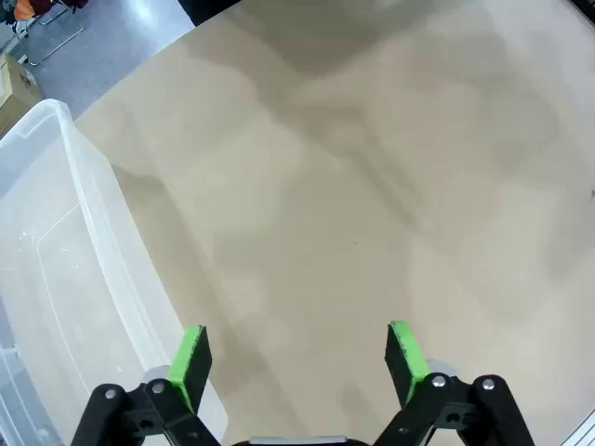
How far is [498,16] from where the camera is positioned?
0.285 metres

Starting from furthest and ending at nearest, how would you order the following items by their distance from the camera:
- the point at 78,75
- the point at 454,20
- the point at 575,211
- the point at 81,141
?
the point at 78,75, the point at 454,20, the point at 575,211, the point at 81,141

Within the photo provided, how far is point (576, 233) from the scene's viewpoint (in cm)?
23.7

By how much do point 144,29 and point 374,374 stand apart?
193.2 centimetres

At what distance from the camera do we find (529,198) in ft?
0.817

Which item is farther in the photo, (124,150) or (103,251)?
(124,150)

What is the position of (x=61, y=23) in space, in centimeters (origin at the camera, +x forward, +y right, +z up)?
(164.0, -169.4, 145.6)

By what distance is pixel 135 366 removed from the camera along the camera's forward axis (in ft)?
0.852

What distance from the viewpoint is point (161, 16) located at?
147.3 cm

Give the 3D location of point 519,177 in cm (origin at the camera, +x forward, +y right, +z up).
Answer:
(25.3, 19.7, 4.4)

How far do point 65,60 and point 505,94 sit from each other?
2263 mm

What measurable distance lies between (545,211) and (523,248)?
0.044m

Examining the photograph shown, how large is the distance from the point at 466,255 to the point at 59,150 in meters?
0.433

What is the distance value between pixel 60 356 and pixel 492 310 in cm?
41.6

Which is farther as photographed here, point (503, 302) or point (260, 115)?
point (260, 115)

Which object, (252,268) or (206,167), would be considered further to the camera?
(206,167)

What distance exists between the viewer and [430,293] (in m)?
0.246

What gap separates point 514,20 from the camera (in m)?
0.282

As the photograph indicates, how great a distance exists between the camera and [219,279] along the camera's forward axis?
267 millimetres

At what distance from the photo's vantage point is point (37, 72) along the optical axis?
1569mm

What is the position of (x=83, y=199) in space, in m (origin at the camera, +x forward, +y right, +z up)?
(0.186, -0.139, 0.018)

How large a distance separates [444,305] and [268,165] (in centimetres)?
18.5

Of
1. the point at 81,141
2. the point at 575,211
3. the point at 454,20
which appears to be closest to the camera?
the point at 81,141
